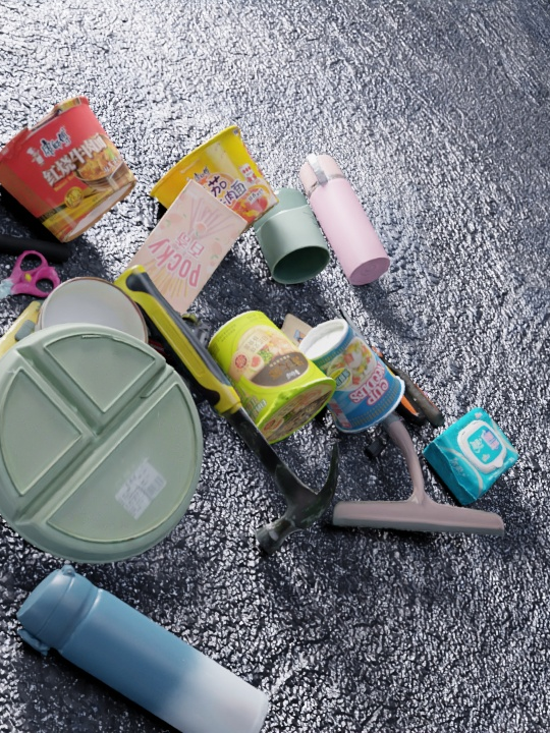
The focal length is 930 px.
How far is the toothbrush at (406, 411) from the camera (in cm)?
120.5
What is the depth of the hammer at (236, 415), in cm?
96.3
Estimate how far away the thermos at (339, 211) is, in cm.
134.2
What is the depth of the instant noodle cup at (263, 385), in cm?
104.5
